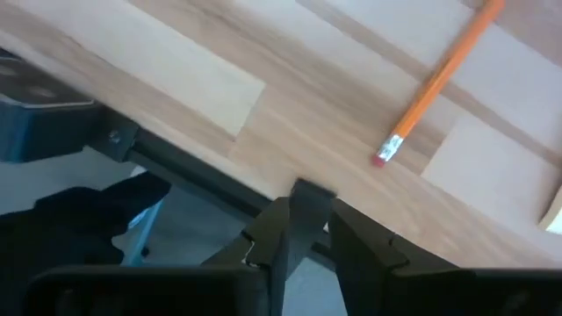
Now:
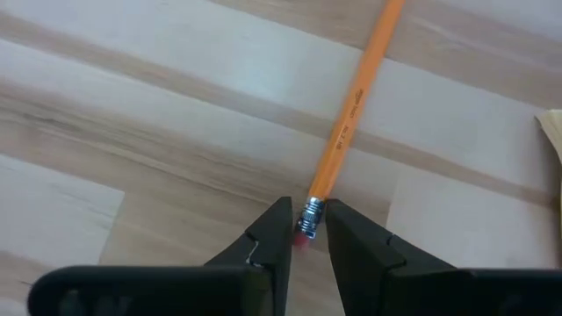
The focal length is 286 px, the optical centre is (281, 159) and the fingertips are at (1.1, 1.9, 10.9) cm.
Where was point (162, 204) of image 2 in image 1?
[289, 98]
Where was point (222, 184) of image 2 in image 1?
[333, 95]
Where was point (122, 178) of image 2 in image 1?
[265, 72]
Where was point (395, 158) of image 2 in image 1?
[462, 105]
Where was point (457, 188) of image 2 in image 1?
[497, 138]
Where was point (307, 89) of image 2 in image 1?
[419, 39]
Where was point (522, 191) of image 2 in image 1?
[544, 152]
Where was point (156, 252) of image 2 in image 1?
[280, 129]
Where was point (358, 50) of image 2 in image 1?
[472, 12]
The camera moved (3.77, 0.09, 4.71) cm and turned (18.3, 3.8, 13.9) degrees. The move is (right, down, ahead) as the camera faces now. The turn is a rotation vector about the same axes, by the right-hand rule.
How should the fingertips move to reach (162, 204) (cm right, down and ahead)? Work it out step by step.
Match in image 1: (289, 98)
Lens distortion: small
With the camera's turn undone = (289, 98) rotated by (-18.3, -3.8, -13.9) degrees = (266, 192)
Parallax in x = 266 - 162 = 104 px
Pixels from centre = 266 - 281 = -15 px
Depth = (focal length * move right - pixels from centre * move ahead) / parallax = (286 * 3.77 - (-15) * 4.71) / 104 = (1078.22 - (-70.65)) / 104 = 1148.87 / 104 = 11.0 cm
Right of the camera = (x - centre x) * depth / focal length = (162 - 281) * 11.0 / 286 = -4.6 cm
Down from the camera = (y - centre y) * depth / focal length = (204 - 159) * 11.0 / 286 = 1.7 cm
Offset = (right, down, depth) - fingertips = (-4.6, 1.7, 11.0) - (1.1, 1.9, 10.9) = (-5.7, -0.2, 0.1) cm
Is that point where the fingertips would close? no
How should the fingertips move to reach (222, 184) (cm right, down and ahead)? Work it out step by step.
Match in image 1: (333, 95)
Lens distortion: small
With the camera's turn undone = (333, 95) rotated by (-18.3, -3.8, -13.9) degrees = (307, 179)
Parallax in x = 307 - 222 = 85 px
Pixels from centre = 307 - 281 = 26 px
Depth = (focal length * move right - pixels from centre * move ahead) / parallax = (286 * 3.77 - 26 * 4.71) / 85 = (1078.22 - 122.46) / 85 = 955.76 / 85 = 11.2 cm
Right of the camera = (x - centre x) * depth / focal length = (222 - 281) * 11.2 / 286 = -2.3 cm
Down from the camera = (y - centre y) * depth / focal length = (184 - 159) * 11.2 / 286 = 1.0 cm
Offset = (right, down, depth) - fingertips = (-2.3, 1.0, 11.2) - (1.1, 1.9, 10.9) = (-3.4, -0.9, 0.3) cm
Is that point where the fingertips would close? maybe
